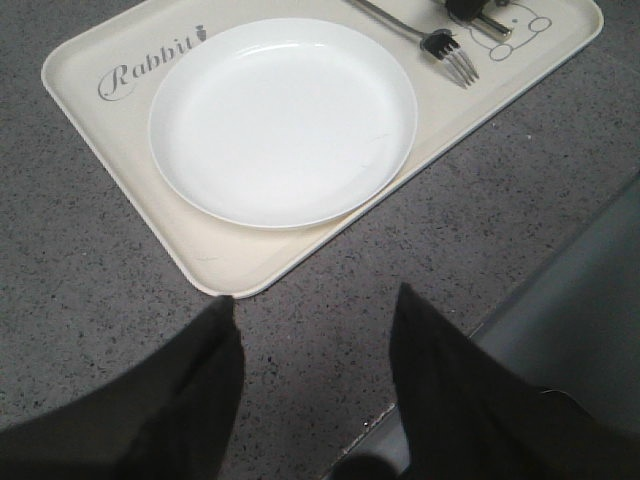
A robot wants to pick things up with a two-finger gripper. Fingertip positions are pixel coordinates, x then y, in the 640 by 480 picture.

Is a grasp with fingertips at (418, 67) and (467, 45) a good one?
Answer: Yes

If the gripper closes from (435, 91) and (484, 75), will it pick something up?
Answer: No

